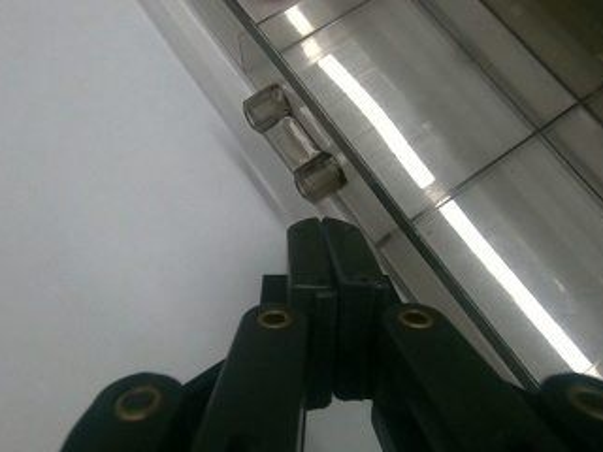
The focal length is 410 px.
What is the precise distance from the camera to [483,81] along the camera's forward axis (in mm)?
141

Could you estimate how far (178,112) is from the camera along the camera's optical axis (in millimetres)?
129

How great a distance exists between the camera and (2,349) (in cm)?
10.6

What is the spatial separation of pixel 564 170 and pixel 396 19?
2.95 inches

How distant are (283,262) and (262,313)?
0.052 meters

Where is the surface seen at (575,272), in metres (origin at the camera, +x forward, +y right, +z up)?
(0.125, 0.081, -0.014)

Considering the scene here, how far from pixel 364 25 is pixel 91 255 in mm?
118

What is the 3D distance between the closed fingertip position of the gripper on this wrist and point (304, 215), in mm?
14

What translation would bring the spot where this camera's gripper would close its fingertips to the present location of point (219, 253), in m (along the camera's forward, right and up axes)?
(0.006, -0.026, -0.001)

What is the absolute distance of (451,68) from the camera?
0.141 metres

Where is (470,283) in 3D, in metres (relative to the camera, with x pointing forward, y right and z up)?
(0.122, 0.049, -0.017)

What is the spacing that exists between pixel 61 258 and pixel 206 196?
4.5cm

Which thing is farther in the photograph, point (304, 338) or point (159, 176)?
point (159, 176)

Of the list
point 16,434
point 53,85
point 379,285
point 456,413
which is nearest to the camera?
point 456,413

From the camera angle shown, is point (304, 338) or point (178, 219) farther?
point (178, 219)

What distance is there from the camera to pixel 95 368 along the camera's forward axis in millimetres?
107

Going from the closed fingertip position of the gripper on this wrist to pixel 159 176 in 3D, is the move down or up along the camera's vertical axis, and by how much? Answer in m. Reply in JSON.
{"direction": "up", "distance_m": 0.022}

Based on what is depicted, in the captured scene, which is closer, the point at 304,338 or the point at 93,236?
the point at 304,338

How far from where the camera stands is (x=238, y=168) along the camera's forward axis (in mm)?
126

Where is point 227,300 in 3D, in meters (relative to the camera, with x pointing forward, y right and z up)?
(0.115, -0.021, -0.021)

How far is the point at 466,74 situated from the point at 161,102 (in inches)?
4.03

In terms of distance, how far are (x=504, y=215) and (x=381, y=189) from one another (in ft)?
0.128

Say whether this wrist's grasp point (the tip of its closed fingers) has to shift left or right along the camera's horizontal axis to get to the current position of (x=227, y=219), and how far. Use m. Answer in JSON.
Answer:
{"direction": "left", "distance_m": 0.024}

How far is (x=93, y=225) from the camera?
0.117 meters

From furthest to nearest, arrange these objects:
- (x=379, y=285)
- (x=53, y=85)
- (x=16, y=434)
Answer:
(x=53, y=85) > (x=16, y=434) > (x=379, y=285)

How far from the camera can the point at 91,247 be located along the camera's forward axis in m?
0.116

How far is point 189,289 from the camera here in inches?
4.52
